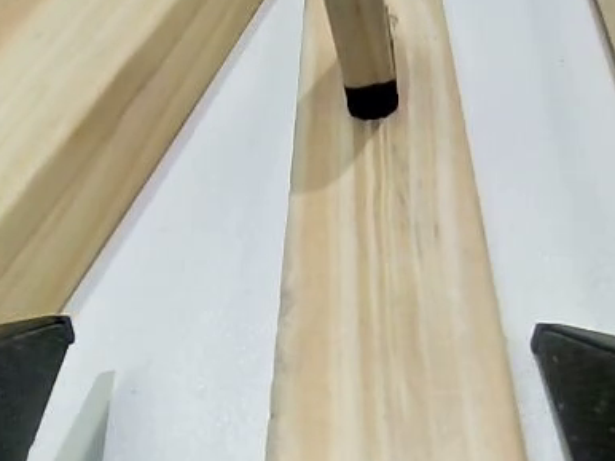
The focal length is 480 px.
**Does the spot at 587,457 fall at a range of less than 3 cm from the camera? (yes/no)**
No.

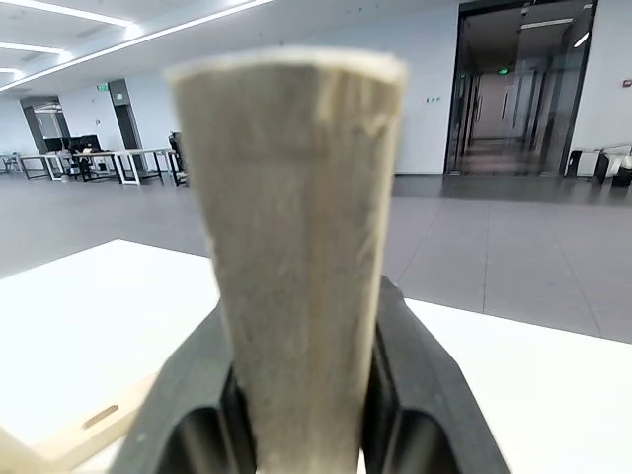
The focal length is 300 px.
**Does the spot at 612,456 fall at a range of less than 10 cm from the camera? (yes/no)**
No.

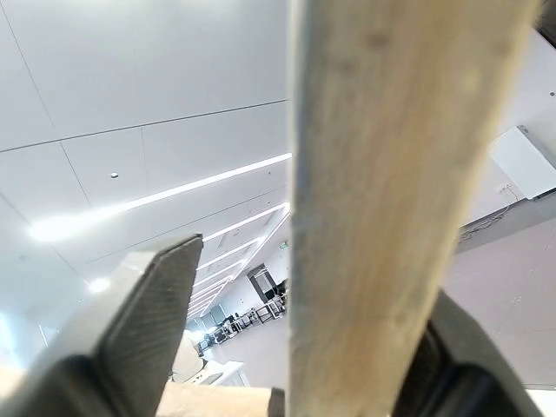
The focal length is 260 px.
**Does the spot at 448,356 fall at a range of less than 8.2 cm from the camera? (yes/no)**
Yes.

